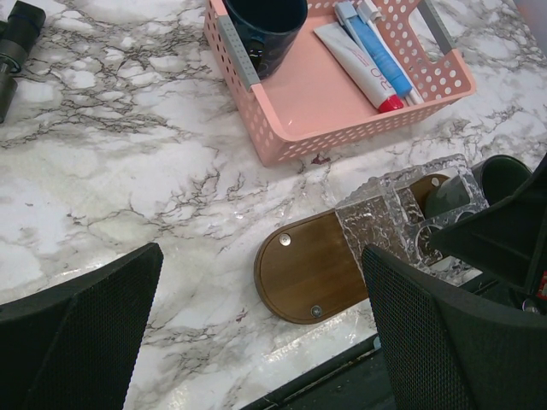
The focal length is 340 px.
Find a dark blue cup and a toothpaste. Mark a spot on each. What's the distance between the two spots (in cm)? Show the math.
Dark blue cup: pixel (251, 14), depth: about 39.5 cm
Toothpaste: pixel (354, 59), depth: about 44.3 cm
Difference in the image plane: about 13.7 cm
Depth difference = 44.3 - 39.5 = 4.8 cm
Total distance = sqrt(difference in the image plane^2 + depth difference^2) = sqrt(13.7^2 + 4.8^2) = 14.5 cm
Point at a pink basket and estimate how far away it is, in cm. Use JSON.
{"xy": [308, 108], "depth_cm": 42.4}
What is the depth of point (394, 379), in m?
0.114
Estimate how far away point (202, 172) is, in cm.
35.7
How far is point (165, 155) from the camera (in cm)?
35.0
